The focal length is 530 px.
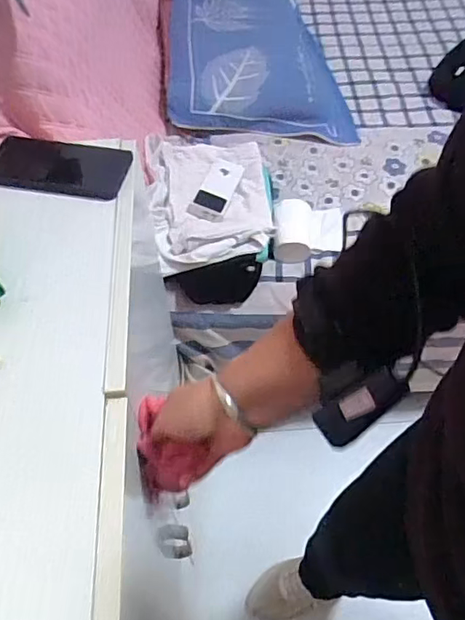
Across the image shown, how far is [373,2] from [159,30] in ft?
2.572

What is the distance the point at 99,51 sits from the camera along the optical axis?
0.841 m

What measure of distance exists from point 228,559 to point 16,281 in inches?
34.54

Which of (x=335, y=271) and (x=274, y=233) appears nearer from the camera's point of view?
(x=335, y=271)

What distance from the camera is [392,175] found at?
1.223m

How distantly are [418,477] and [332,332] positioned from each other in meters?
0.131

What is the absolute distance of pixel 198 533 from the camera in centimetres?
115.1

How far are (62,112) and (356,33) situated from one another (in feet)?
4.065

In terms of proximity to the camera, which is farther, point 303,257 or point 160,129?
point 160,129

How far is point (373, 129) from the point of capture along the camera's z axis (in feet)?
4.355

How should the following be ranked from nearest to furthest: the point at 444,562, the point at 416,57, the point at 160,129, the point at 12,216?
1. the point at 444,562
2. the point at 12,216
3. the point at 160,129
4. the point at 416,57

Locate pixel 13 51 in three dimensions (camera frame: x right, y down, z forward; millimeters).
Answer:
(-254, -300, 613)

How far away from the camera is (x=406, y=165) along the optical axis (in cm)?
124.3

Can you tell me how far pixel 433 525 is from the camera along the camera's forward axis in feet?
1.289

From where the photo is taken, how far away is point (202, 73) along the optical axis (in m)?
1.271

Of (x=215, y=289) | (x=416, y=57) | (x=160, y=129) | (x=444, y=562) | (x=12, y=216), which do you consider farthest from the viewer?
(x=416, y=57)

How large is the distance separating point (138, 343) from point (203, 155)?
42.8 centimetres

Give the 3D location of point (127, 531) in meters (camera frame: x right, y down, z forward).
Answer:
(-0.216, 0.457, 1.086)

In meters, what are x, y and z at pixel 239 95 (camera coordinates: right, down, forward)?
(0.016, -0.512, 1.265)

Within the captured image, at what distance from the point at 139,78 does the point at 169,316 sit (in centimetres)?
54.6

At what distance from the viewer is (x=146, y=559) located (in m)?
1.086

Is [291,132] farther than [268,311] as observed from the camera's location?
Yes

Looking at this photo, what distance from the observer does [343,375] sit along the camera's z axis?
1.267ft
